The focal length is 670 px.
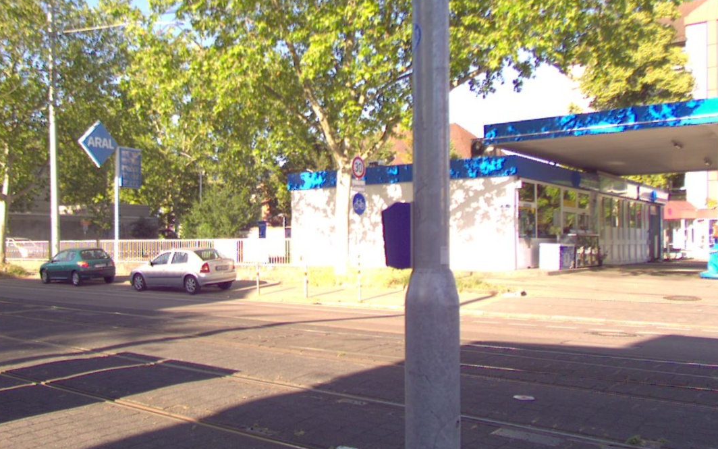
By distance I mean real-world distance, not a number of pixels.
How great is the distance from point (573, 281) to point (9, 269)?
23594 millimetres

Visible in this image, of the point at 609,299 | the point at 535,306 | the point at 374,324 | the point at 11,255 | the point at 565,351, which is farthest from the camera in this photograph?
the point at 11,255

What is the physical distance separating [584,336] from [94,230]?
47.6 meters

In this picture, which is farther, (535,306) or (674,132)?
(674,132)

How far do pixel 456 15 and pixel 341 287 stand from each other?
19332 millimetres

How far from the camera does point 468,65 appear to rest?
79.4 inches

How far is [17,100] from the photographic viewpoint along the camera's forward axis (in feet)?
103

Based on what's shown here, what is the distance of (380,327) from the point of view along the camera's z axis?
11362 millimetres

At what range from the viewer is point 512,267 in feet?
78.3

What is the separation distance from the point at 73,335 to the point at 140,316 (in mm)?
2875

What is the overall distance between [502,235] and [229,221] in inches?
516

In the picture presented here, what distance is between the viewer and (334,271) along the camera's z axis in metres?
22.5

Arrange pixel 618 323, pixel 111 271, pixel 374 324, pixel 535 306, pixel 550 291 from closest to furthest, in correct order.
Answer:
1. pixel 374 324
2. pixel 618 323
3. pixel 535 306
4. pixel 550 291
5. pixel 111 271

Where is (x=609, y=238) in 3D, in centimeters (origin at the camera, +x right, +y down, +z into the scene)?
(1167, 66, 3429)

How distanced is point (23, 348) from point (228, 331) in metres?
3.01

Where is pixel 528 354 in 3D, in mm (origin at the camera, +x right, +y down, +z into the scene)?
(1994, 1523, 8517)

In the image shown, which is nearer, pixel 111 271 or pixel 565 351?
pixel 565 351

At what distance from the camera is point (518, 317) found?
15.3 metres

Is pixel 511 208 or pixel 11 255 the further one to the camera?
pixel 11 255

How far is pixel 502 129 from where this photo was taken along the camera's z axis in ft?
78.5

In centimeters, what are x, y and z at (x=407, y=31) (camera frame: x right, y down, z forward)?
(13, -52, 191)

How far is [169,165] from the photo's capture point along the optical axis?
54.2m

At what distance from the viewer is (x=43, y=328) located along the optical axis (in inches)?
408
